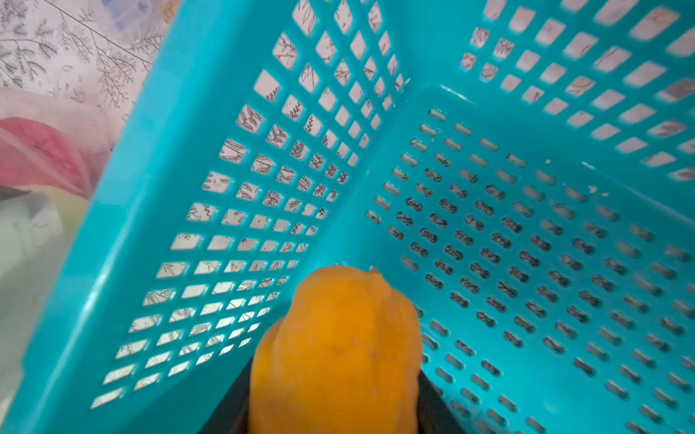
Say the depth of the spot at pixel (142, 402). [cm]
10.9 cm

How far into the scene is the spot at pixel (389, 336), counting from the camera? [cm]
7.2 cm

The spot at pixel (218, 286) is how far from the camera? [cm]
11.8 cm

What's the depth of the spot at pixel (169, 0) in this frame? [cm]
18.6 cm

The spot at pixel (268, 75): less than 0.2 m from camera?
yes

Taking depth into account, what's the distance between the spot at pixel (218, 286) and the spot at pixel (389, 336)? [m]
0.084 m

